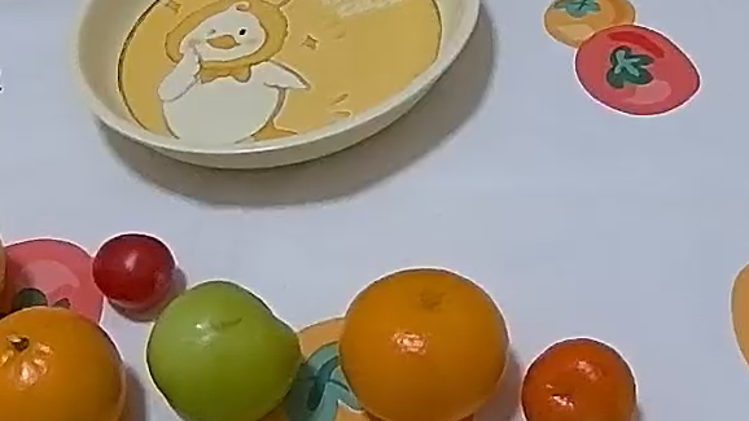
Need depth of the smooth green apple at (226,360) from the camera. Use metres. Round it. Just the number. 0.32
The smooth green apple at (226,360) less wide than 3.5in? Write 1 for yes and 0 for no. 1
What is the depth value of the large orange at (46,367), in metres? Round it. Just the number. 0.31
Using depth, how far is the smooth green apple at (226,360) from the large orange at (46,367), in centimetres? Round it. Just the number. 7
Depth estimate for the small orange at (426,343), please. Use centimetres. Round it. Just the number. 32
